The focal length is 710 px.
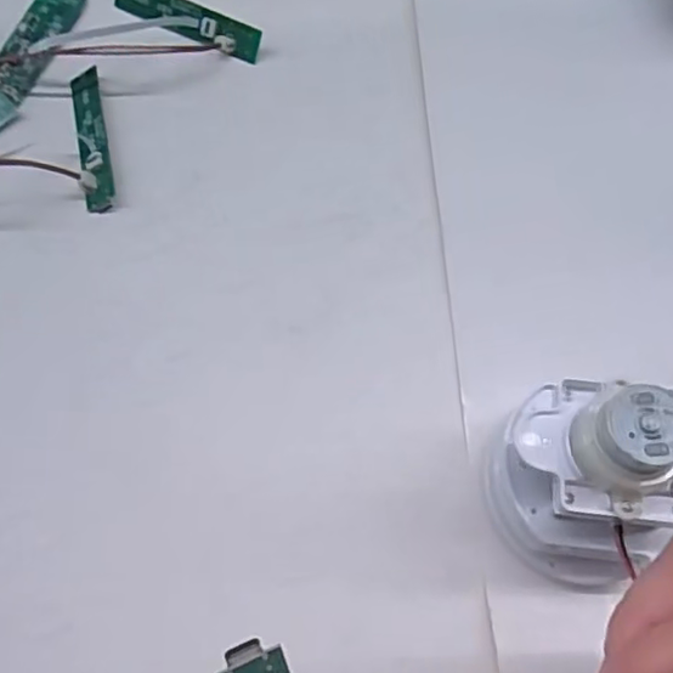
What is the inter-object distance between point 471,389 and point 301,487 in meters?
0.080

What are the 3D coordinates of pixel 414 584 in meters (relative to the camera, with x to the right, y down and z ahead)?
(0.029, 0.093, 0.270)

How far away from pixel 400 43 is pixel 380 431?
206mm

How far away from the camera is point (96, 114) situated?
352 mm

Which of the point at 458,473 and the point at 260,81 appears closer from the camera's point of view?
the point at 458,473

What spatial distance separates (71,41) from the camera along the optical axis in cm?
37.7

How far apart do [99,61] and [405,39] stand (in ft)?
0.518

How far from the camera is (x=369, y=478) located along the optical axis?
0.945 ft

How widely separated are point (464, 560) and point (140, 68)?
28.2 centimetres

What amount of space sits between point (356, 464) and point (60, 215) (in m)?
0.181

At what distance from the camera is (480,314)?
311 mm

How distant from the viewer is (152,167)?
340mm

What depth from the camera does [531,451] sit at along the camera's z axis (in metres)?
0.227

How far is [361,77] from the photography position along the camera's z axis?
0.365 meters

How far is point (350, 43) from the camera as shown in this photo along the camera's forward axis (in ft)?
1.222

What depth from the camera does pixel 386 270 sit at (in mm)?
319

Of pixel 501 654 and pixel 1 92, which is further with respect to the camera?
pixel 1 92

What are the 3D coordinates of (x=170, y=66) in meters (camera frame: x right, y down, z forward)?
(-0.085, -0.139, 0.364)

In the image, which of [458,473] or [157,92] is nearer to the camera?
[458,473]

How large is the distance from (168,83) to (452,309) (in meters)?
0.186

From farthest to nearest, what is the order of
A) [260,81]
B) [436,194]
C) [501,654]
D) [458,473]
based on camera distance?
1. [260,81]
2. [436,194]
3. [458,473]
4. [501,654]

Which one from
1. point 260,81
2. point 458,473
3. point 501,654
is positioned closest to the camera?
point 501,654

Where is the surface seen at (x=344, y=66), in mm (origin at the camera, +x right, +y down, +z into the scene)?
(4, -141, 369)
